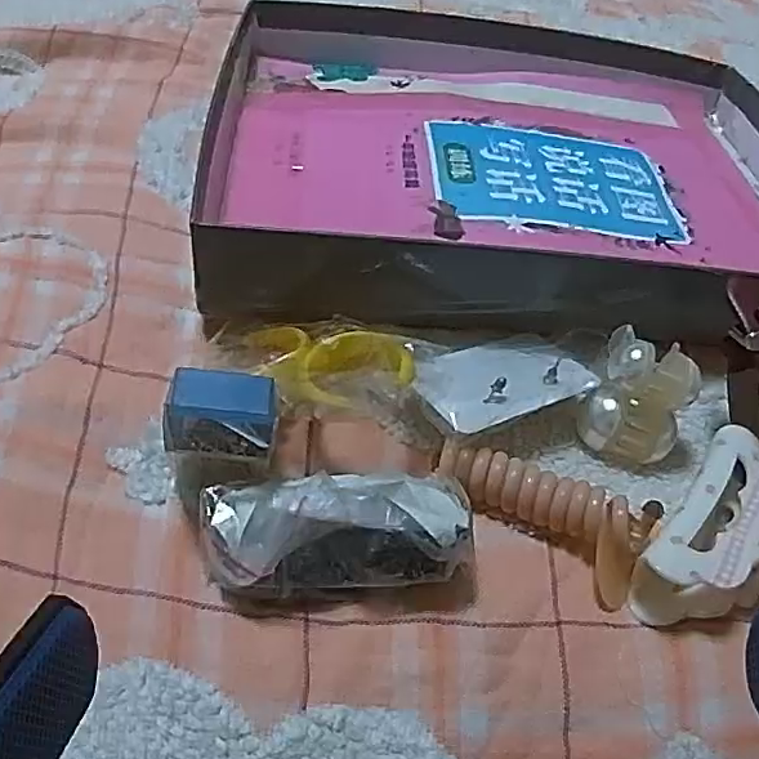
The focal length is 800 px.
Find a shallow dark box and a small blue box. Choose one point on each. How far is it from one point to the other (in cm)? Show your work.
Shallow dark box: pixel (255, 269), depth ≈ 26.6 cm
Small blue box: pixel (226, 415), depth ≈ 21.4 cm
Offset across the image ≈ 4.8 cm
Depth offset = 26.6 - 21.4 = 5.2 cm
Total distance = √(offset across the image² + depth offset²) = √(4.8² + 5.2²) = 7.1 cm
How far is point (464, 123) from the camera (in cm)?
39.5
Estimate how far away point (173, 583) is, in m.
0.22
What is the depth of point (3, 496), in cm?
22.4
